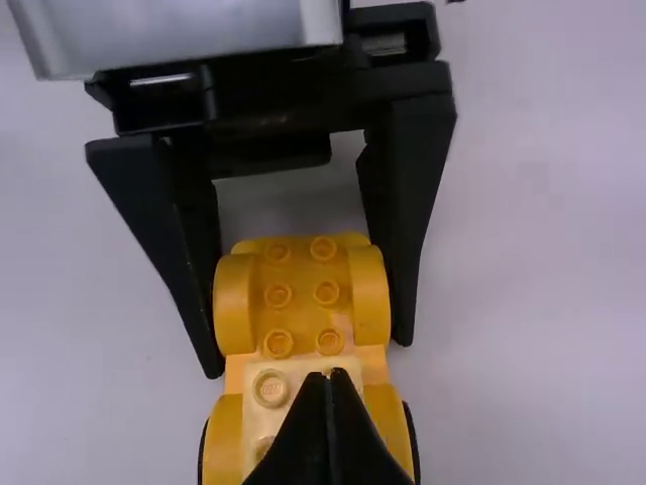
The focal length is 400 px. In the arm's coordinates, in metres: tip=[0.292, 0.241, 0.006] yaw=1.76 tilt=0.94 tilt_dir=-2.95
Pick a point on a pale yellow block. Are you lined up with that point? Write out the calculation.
Pale yellow block: pixel (270, 405)
Spot straight below the gripper: (329, 411)
Offset right in the image: about -0.016 m
Offset up in the image: about -0.002 m
Image right, in the arm's axes = (cos(yaw), sin(yaw)) = (cos(1.76), sin(1.76)) = (-0.188, 0.982)
Image up, in the arm's axes = (-sin(yaw), cos(yaw)) = (-0.982, -0.188)
Move = offset right * image right + offset up * image up = -0.016 * (-0.188, 0.982) + (-0.002) * (-0.982, -0.188) = (0.005, -0.015) m
Target = tip + move = (0.292, 0.241) + (0.005, -0.015) = (0.297, 0.226) m
Length of the move = sqrt(0.005^2 + (-0.015)^2) = 0.016 m
Lined up (within 0.02 m)? 0.016 < 0.02, so yes
